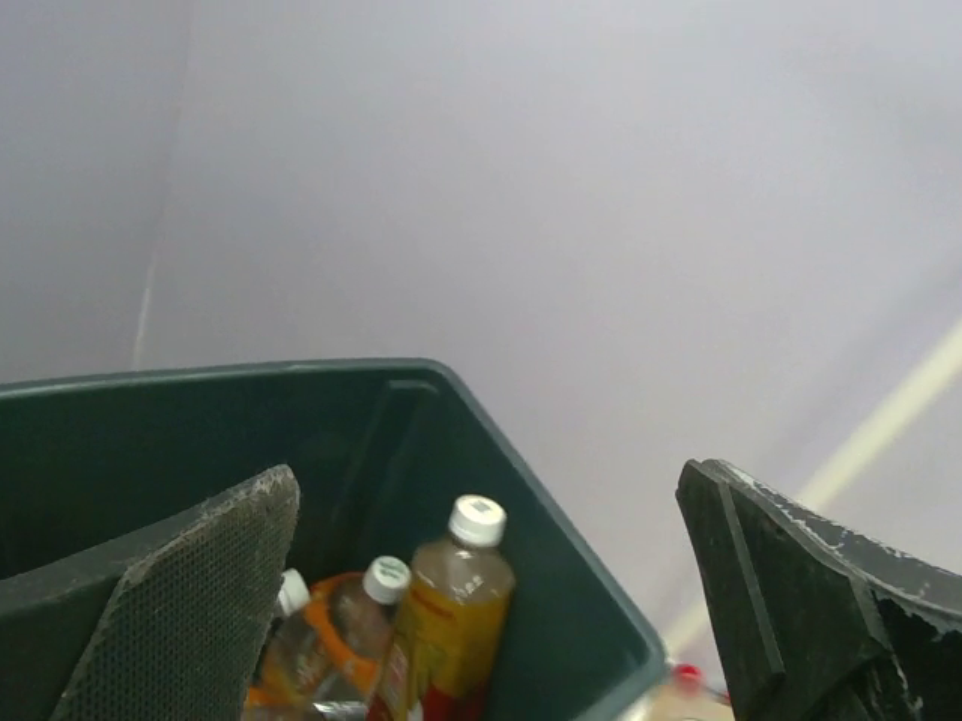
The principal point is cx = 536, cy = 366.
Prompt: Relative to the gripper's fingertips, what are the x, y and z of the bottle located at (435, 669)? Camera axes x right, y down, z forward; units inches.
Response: (-2.2, 6.6, 10.1)

